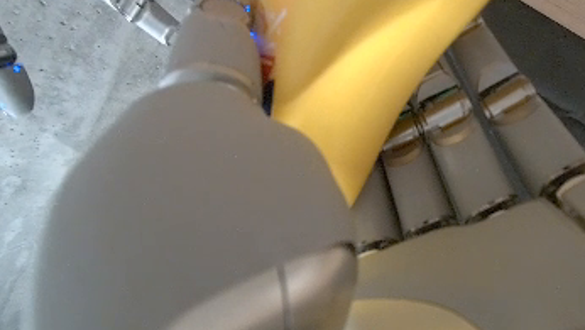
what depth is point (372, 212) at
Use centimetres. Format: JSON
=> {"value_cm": 9.8}
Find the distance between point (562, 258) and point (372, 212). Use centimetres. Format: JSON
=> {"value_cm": 4.9}
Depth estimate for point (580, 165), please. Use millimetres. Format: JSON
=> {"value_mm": 71}
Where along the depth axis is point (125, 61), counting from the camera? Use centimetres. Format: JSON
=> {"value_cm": 89.7}
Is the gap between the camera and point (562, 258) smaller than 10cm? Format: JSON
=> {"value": true}
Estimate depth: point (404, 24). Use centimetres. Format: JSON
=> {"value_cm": 7.7}
